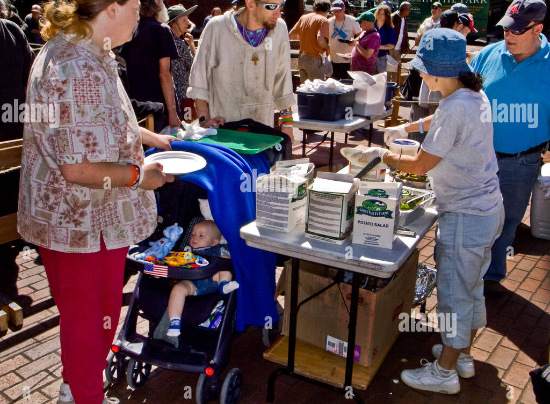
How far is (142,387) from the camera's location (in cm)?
310

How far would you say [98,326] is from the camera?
2472 mm

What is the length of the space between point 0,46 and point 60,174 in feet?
8.58

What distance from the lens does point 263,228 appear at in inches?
109

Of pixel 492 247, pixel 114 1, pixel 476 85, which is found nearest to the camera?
pixel 114 1

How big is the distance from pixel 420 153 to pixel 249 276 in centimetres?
115

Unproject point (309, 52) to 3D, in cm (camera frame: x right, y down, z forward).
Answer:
(58, -252, 895)

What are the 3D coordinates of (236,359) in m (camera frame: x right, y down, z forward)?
(-0.25, 1.03, 3.42)

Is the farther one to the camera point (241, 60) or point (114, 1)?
point (241, 60)

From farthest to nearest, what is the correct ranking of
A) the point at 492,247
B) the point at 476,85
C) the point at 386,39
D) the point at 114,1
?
the point at 386,39 → the point at 492,247 → the point at 476,85 → the point at 114,1

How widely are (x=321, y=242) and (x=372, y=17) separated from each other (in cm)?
718

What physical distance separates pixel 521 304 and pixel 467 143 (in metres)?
2.08

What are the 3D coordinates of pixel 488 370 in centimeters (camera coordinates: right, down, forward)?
(135, 106, 334)

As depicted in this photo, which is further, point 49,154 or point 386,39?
point 386,39

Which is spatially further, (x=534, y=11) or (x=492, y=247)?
(x=492, y=247)

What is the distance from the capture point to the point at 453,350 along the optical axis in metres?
3.05

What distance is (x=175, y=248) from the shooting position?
3.10 m

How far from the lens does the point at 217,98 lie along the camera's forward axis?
4029 millimetres

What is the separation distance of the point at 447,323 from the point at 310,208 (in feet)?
3.46

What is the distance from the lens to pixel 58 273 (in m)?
2.33

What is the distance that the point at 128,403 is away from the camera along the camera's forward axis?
296 centimetres

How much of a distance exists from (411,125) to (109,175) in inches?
78.6

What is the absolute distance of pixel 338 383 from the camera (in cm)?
292
